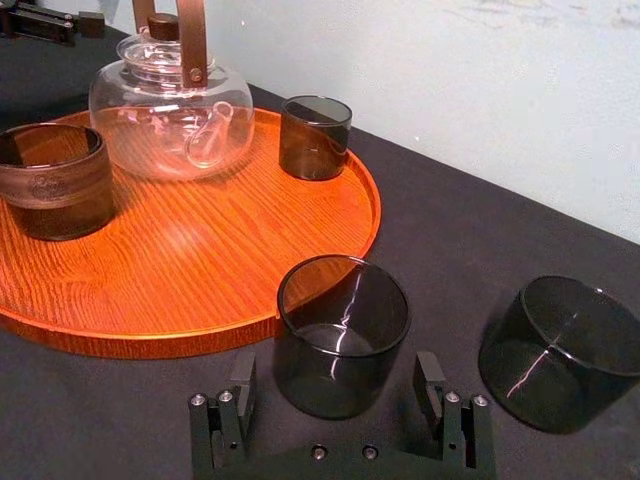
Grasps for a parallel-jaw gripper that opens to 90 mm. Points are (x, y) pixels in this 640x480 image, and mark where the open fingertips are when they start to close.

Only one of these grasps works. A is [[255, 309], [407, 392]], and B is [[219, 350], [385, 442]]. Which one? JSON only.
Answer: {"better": "A", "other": "slips"}

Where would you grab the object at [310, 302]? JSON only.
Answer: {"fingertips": [[256, 314], [417, 357]]}

